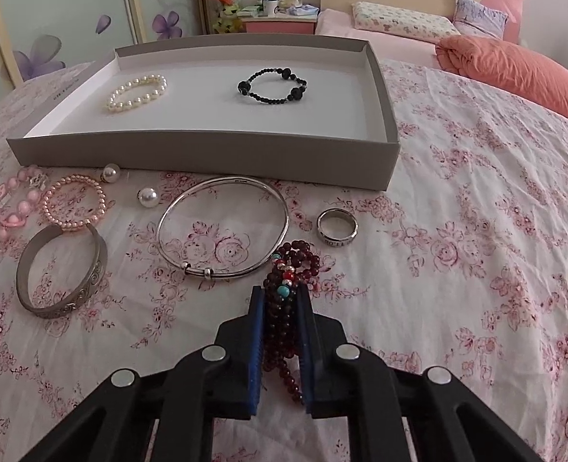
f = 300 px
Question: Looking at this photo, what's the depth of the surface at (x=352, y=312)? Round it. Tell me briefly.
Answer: 5 in.

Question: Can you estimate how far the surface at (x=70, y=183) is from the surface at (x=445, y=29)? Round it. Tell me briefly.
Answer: Roughly 73 in in a straight line.

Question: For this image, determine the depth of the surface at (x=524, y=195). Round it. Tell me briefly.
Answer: Maybe 7 in.

